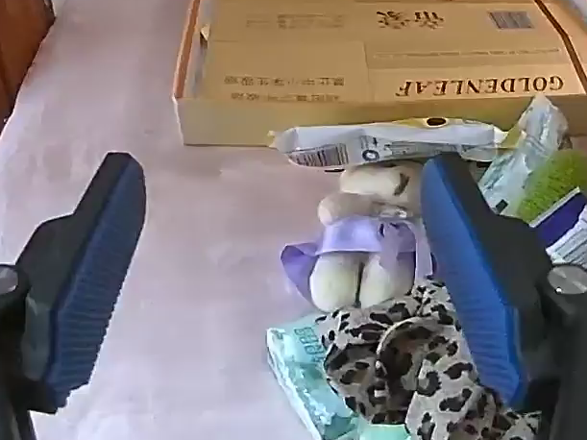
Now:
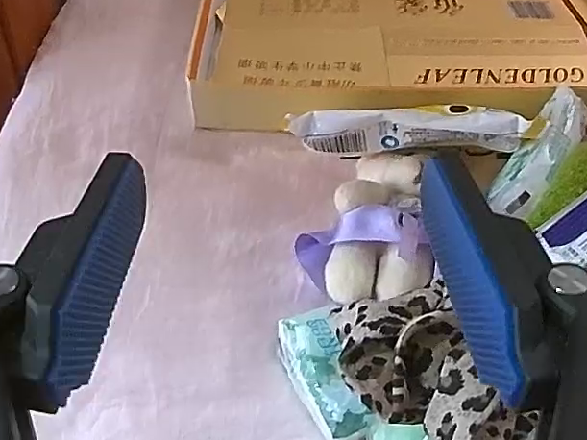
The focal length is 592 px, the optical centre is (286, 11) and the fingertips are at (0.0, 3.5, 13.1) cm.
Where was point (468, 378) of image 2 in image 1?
[445, 379]
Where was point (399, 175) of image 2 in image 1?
[380, 187]
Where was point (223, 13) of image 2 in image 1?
[208, 31]
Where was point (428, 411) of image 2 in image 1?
[409, 412]
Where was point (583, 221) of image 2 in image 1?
[559, 227]
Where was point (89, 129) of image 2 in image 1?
[82, 144]
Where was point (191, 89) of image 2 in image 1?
[178, 107]
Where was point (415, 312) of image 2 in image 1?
[395, 318]
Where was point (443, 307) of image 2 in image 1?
[422, 313]
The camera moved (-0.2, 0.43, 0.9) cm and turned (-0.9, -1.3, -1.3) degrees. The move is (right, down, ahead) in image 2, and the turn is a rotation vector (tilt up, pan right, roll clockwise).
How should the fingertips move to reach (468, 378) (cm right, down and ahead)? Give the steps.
In image 1: (445, 379)
Lens distortion: too large to triangulate
Estimated depth: about 12.3 cm
Right of the camera: about 4.6 cm
Down from the camera: about 9.3 cm
Offset = (right, down, depth) - fingertips = (4.6, 9.3, 12.3) - (0.0, 3.5, 13.1) = (4.6, 5.8, -0.8) cm
Between the fingers? no
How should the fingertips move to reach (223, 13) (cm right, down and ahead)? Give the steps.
In image 1: (208, 31)
Lens distortion: small
Without the rotation = (208, 31) rotated by (0.9, 1.3, 1.3) degrees = (221, 20)
Disparity in y = 20 - 13 = 7 px, too small to triangulate
Estimated depth: about 38.8 cm
Right of the camera = (x - centre x) * depth / focal length = (223 - 286) * 38.8 / 592 = -4.1 cm
Down from the camera = (y - centre y) * depth / focal length = (13 - 11) * 38.8 / 592 = 0.1 cm
Offset = (right, down, depth) - fingertips = (-4.1, 0.1, 38.8) - (0.0, 3.5, 13.1) = (-4.1, -3.4, 25.7) cm
Between the fingers? no
